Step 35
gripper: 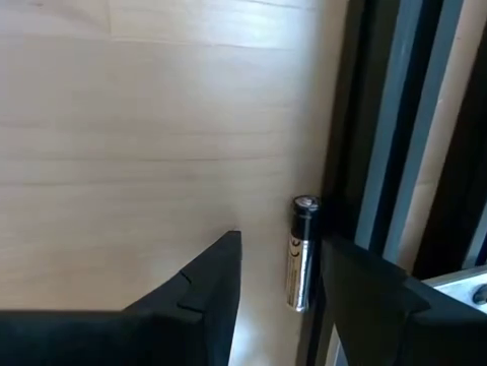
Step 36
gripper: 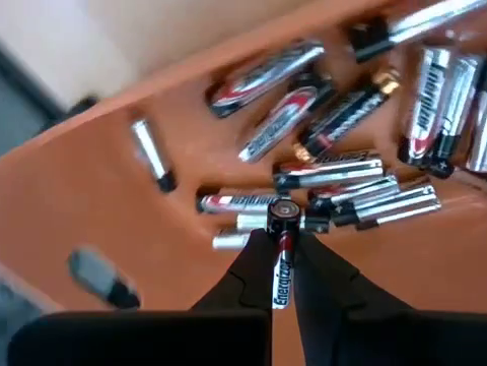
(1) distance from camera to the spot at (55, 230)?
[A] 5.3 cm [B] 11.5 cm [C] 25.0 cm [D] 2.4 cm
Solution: B
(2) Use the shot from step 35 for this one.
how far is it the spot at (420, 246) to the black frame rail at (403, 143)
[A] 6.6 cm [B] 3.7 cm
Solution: A
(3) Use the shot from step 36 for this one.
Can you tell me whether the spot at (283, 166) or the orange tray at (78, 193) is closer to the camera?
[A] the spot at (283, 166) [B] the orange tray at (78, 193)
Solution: B
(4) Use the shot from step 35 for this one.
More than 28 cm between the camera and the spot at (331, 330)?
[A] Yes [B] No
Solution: B
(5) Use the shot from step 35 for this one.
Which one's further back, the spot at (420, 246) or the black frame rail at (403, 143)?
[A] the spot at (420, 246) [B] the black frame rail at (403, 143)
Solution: A
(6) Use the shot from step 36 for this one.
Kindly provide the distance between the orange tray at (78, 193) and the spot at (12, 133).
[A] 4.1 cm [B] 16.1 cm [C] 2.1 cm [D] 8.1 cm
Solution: D
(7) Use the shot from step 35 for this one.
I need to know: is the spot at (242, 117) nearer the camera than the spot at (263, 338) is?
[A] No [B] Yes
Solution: B
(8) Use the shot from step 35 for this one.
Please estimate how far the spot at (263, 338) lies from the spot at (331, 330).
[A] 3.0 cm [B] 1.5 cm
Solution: A
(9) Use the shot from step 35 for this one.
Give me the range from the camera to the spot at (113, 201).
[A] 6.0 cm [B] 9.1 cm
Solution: B
